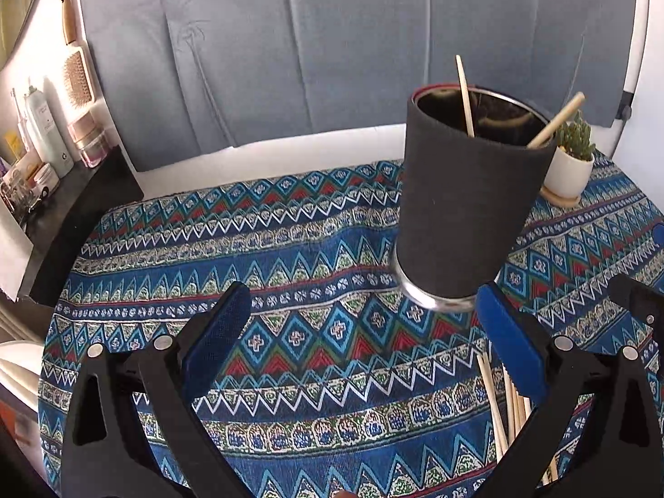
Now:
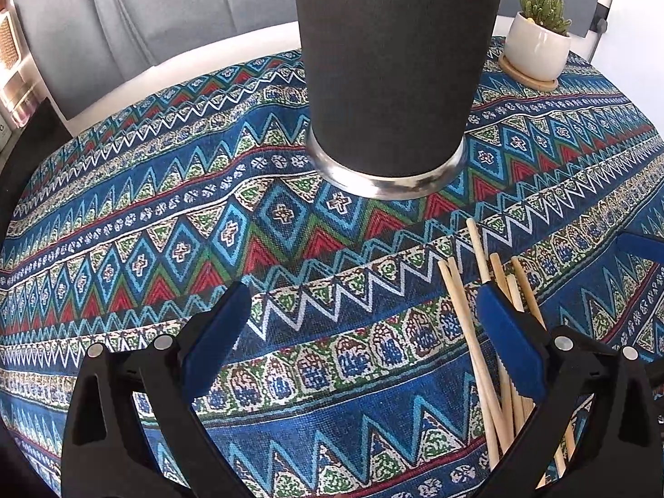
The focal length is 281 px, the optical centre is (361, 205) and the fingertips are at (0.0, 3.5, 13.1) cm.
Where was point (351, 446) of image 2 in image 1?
[415, 464]
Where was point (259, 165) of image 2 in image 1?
[359, 281]
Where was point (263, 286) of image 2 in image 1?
[367, 367]
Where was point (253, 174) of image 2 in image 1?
[355, 288]
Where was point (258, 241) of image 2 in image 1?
[362, 338]
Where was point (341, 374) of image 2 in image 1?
[413, 421]
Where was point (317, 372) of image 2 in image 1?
[399, 420]
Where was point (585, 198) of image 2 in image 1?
[585, 305]
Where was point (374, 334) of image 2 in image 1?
[435, 398]
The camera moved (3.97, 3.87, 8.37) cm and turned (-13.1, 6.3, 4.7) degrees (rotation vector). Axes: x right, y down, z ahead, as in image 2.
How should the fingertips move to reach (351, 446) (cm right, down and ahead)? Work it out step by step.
Same point in image 1: (415, 464)
Lens distortion: too large to triangulate
Depth ≈ 9.2 cm
Right of the camera ≈ -0.5 cm
Down from the camera ≈ 10.9 cm
Offset = (right, down, depth) - fingertips = (-0.5, 10.9, 9.2) - (0.0, 3.5, 13.1) = (-0.5, 7.4, -3.9) cm
Is that point where the fingertips would close? no
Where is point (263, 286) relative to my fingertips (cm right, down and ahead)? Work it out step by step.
Same point in image 1: (367, 367)
Lens distortion: too large to triangulate
Depth ≈ 13.3 cm
Right of the camera ≈ -5.0 cm
Down from the camera ≈ 4.1 cm
Offset = (right, down, depth) - fingertips = (-5.0, 4.1, 13.3) - (0.0, 3.5, 13.1) = (-5.0, 0.6, 0.2) cm
Is that point where the fingertips would close? maybe
